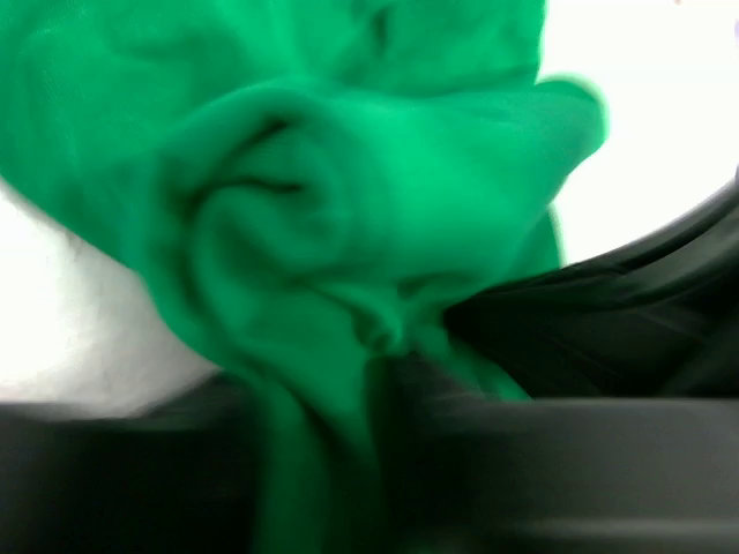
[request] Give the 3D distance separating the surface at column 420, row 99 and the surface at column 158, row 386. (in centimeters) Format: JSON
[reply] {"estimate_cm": 12.5}
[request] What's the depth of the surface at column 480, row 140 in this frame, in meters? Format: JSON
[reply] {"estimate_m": 0.137}
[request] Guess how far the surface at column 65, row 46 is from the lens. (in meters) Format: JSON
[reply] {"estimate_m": 0.100}
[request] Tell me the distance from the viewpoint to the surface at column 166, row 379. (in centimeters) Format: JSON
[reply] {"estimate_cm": 12.4}
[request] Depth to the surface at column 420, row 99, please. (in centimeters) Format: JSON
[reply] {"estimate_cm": 15.8}
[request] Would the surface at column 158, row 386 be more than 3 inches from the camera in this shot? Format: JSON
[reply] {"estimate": true}
